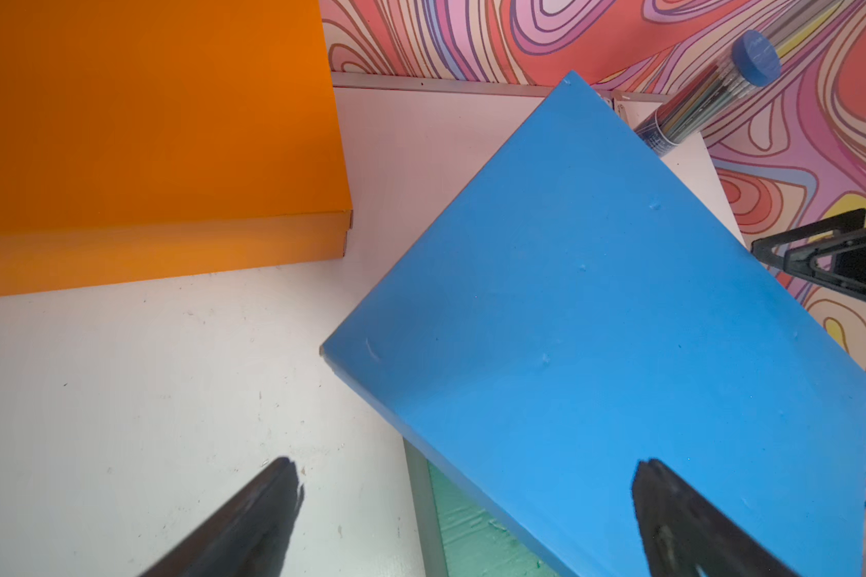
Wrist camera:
- Give the up/down error between the gripper's forward axis and the orange box near x=143, y=114, measured in the wrist camera view.
- Up 3.1 inches.
- how far forward must the claw go to be level with the orange box near x=143, y=114
- 8.3 inches.
- How far left/right must the TCP travel to sit in line with the orange box near x=143, y=114?
- Left 9.0 inches.
